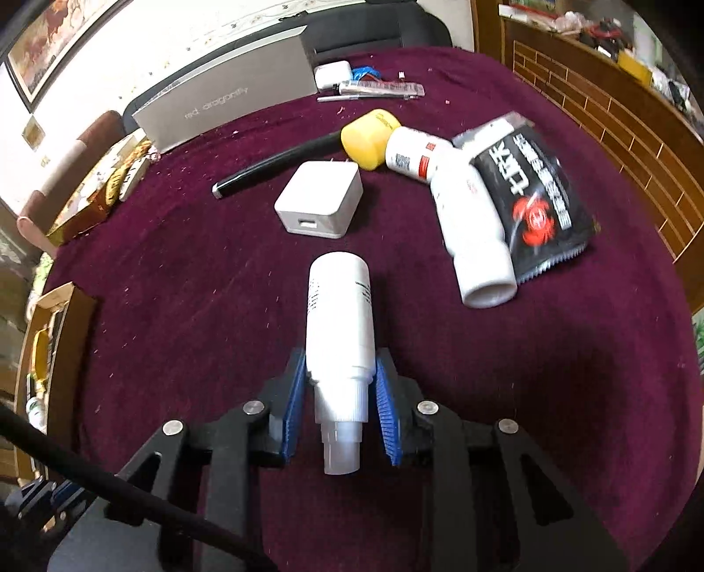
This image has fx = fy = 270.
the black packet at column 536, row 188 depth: 4.4 in.
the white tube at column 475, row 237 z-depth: 4.6 in.
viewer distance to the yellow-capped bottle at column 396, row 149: 6.3 in.
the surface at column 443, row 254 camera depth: 5.8 in.
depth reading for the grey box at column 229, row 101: 11.5 in.
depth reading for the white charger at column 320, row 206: 6.1 in.
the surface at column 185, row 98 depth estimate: 10.6 in.
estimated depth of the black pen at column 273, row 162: 8.4 in.
